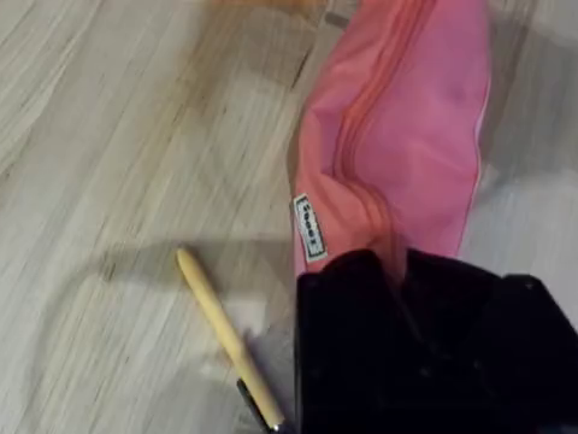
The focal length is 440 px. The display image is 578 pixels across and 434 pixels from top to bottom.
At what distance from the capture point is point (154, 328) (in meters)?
0.25

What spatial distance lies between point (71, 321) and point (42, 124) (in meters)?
0.12

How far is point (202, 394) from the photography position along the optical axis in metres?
0.25

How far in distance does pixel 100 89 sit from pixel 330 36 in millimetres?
153

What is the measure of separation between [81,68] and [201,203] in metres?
0.12

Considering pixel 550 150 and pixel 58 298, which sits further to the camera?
pixel 550 150

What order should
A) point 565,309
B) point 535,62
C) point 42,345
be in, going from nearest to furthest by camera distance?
point 42,345 < point 565,309 < point 535,62

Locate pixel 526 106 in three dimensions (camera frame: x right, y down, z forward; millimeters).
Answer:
(160, -74, 297)

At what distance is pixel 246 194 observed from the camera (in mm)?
271

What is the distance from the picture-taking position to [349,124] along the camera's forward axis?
0.21 meters

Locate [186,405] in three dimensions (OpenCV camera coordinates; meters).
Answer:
(-0.058, 0.106, 0.246)

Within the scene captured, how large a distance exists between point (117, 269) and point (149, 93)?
112 millimetres

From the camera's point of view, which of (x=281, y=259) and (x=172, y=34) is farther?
(x=172, y=34)

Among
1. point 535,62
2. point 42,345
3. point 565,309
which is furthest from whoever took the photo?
point 535,62

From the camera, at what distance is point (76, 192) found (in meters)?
0.26

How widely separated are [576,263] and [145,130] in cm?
28.5

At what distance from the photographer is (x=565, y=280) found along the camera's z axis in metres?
0.28

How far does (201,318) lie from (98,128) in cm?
13.4

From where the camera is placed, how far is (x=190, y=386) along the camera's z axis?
0.25 metres

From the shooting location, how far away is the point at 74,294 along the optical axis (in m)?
0.25

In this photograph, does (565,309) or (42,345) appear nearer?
(42,345)

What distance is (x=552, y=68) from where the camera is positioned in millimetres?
304

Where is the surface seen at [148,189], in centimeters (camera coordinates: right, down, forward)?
(-8.6, -1.7, 26.8)
